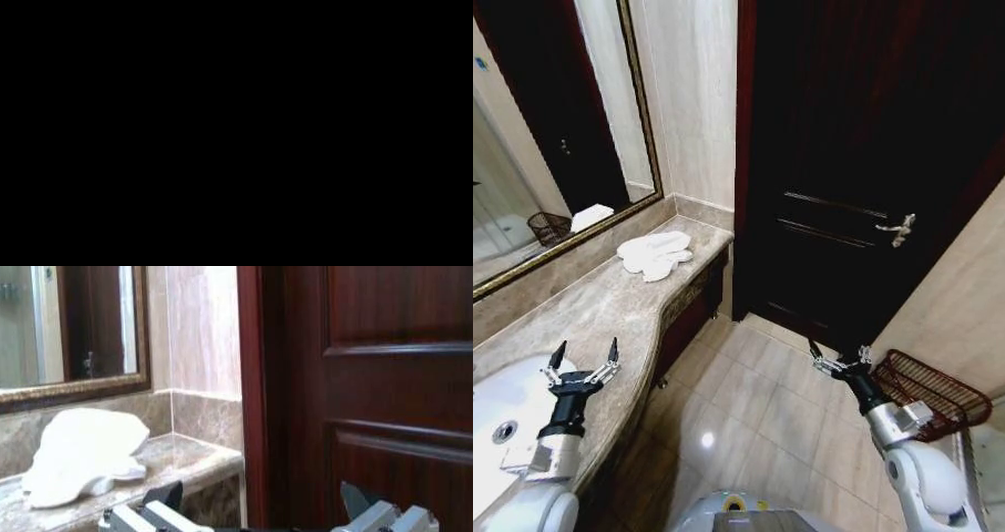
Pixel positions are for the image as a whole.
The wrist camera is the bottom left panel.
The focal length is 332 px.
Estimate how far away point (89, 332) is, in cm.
192.4
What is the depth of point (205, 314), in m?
1.05
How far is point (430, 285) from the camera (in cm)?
68.2
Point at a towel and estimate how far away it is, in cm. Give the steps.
Location: (84, 453)
Edges: (31, 467), (148, 433)
Apparent size = √((148 - 31)² + (467 - 433)²) = 122 px
Real size ≈ 27.6 cm
Distance = focal length × real size / apparent size = 332 × 27.6 / 122 = 75.1 cm
